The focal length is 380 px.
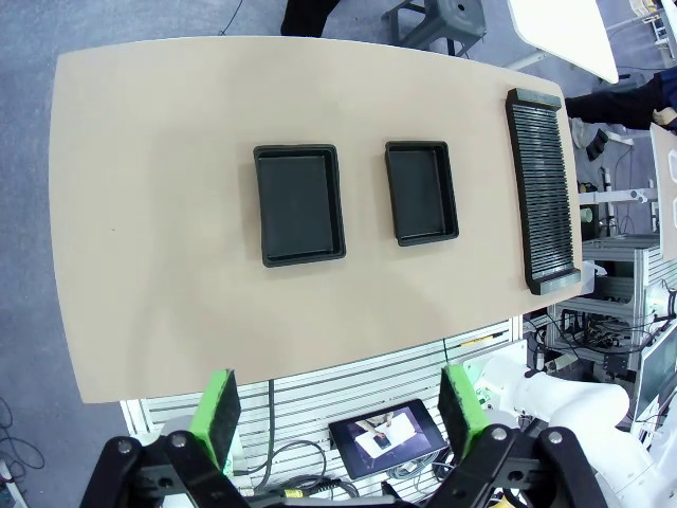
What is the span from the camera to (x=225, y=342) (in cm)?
59.4

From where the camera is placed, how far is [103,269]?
51.7 cm

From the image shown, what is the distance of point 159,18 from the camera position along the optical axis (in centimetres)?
123.8

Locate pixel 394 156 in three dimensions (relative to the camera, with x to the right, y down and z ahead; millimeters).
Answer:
(104, -190, 685)

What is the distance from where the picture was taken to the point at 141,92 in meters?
0.520

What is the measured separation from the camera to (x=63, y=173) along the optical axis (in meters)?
0.483

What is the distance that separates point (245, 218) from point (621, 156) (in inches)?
129.34

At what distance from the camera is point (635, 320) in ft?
4.520

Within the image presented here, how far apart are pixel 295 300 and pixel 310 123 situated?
30.3 centimetres

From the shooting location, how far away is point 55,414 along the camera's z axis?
117.9 centimetres

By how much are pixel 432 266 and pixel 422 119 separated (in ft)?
0.955

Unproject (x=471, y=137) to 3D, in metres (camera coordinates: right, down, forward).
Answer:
(0.284, -0.259, 0.750)

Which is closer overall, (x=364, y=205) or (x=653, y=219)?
(x=364, y=205)

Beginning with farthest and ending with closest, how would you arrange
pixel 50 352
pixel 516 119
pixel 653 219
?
pixel 653 219 → pixel 50 352 → pixel 516 119

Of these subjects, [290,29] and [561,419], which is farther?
[290,29]

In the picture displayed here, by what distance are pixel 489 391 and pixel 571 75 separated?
8.365 ft

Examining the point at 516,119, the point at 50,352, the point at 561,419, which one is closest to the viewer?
the point at 561,419

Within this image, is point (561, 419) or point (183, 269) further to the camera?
point (561, 419)

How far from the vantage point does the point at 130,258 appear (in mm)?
533

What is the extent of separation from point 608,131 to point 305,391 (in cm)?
301.6

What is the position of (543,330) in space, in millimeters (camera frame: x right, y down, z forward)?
(1194, 419, 1966)

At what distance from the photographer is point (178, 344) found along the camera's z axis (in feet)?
1.857

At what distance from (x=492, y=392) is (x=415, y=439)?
10.36 inches
